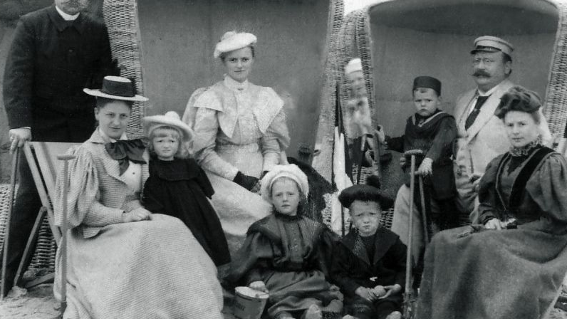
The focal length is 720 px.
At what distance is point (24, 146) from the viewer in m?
4.21

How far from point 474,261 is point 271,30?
2.92 metres

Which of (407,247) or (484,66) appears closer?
(407,247)

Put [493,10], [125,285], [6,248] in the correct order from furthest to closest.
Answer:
[493,10] → [6,248] → [125,285]

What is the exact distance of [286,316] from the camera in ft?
12.1

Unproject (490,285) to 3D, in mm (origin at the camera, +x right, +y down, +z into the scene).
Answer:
(979, 598, 3390)

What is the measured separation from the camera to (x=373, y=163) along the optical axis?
5086mm

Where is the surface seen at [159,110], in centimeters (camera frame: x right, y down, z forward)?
(-95, -37, 554)

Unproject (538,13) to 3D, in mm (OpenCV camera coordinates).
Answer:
(1845, -1058, 5134)

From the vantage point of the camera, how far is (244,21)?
5.71 m

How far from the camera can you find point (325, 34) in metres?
5.49

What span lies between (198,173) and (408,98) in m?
2.16

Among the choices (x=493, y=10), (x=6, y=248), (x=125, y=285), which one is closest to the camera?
(x=125, y=285)

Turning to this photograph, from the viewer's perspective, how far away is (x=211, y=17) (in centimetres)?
571

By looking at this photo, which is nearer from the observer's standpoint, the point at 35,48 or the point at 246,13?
the point at 35,48

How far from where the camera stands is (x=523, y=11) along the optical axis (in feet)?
17.0

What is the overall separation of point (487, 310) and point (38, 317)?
2.37 meters

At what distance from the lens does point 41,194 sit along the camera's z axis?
414 cm

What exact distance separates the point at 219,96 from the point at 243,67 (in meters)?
0.26

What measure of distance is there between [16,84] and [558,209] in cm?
325

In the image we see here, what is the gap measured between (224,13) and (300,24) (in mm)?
609

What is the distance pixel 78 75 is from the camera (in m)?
4.73
